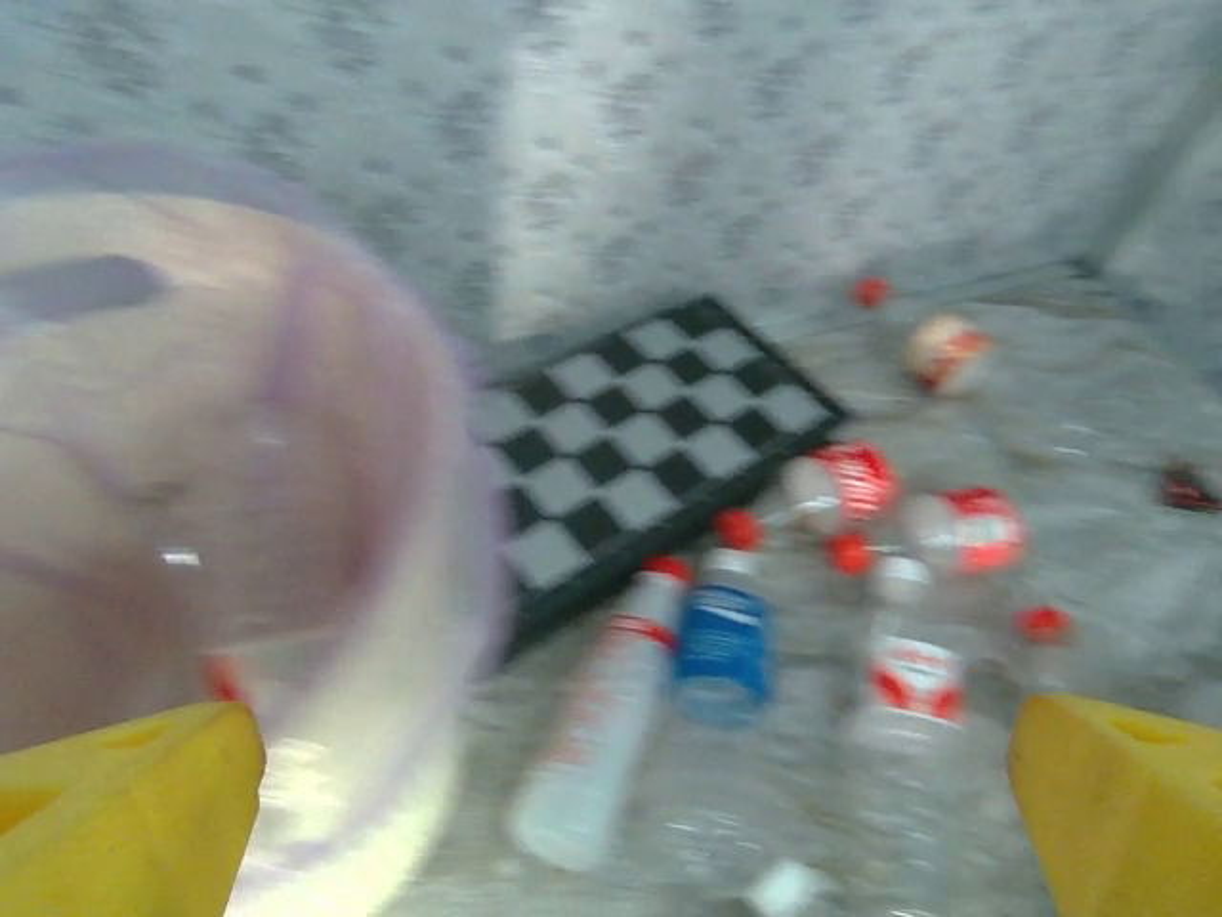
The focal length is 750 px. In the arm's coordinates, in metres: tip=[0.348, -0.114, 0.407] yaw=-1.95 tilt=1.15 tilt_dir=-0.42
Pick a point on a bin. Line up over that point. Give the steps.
Bin: at (230, 480)
Where the gripper would land: below the picture
Gap right in the picture ≈ -0.178 m
Gap up in the picture ≈ 0.194 m
Picture right, in the arm's axes = (cos(yaw), sin(yaw)) = (cos(-1.95), sin(-1.95)) = (-0.370, -0.929)
Picture up, in the arm's axes = (-sin(yaw), cos(yaw)) = (0.929, -0.370)
Move = gap right × picture right + gap up × picture up = -0.178 × (-0.370, -0.929) + 0.194 × (0.929, -0.370) = (0.246, 0.094) m
Goal = tip + move = (0.348, -0.114) + (0.246, 0.094) = (0.594, -0.020) m
Distance to move = √(0.246² + 0.094²) = 0.263 m
Already lined up (within 0.02 m)? 0.263 ≥ 0.02, so no
